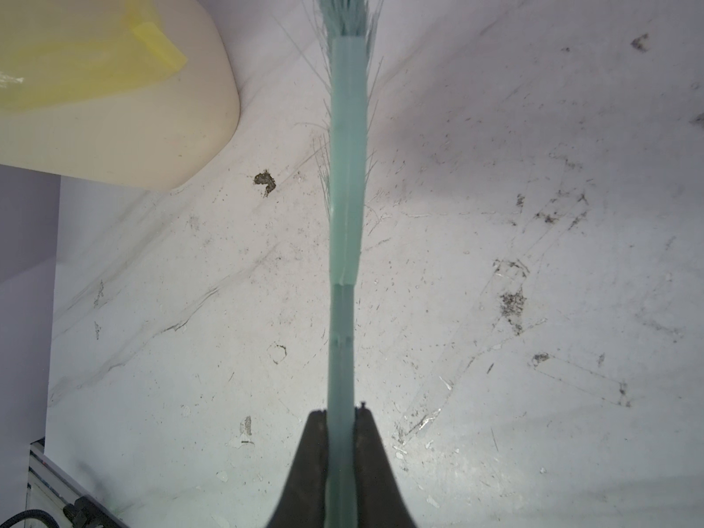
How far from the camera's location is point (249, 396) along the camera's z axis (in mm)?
316

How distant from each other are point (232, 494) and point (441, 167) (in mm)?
376

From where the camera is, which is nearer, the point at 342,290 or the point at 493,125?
the point at 342,290

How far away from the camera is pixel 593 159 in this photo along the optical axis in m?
0.197

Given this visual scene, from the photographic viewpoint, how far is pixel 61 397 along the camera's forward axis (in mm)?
509

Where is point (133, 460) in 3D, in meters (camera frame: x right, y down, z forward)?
(-0.307, 0.257, 0.406)

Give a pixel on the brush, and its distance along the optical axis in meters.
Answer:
[346,183], 0.091 meters

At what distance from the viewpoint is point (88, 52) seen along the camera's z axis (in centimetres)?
19.1

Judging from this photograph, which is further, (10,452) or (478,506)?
(10,452)

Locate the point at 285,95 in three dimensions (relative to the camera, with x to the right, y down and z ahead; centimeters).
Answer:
(-7.1, -16.7, 30.6)

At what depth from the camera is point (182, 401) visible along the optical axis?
36.4cm

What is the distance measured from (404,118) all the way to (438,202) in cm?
7.5

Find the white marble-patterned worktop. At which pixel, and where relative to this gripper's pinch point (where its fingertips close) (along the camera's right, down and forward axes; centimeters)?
(559, 273), offset (14.3, -4.2, 10.8)

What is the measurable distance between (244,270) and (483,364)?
0.246 meters

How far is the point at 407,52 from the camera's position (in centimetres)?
25.1

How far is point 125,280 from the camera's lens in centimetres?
42.8

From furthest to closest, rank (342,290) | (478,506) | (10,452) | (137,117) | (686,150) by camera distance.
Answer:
(10,452)
(137,117)
(478,506)
(686,150)
(342,290)

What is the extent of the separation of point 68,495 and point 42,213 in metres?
0.475

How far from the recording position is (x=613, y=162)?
193mm
